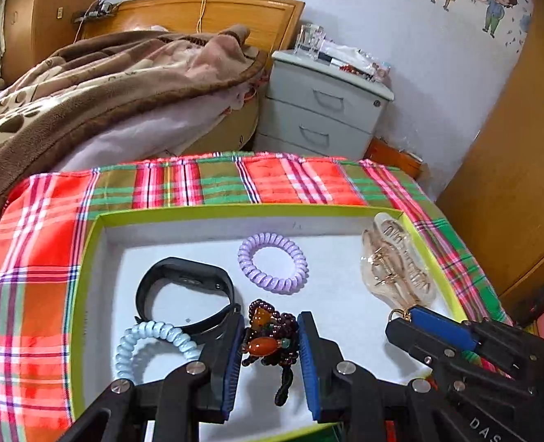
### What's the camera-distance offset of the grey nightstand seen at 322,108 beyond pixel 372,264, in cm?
~55.9 cm

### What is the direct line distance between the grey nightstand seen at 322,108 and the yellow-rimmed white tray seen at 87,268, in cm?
~79.3 cm

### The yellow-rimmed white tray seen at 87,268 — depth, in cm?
~12.4 cm

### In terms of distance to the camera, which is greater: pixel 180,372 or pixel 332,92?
pixel 332,92

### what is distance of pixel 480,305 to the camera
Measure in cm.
~21.5 cm

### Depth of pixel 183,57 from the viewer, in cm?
~71.4 cm

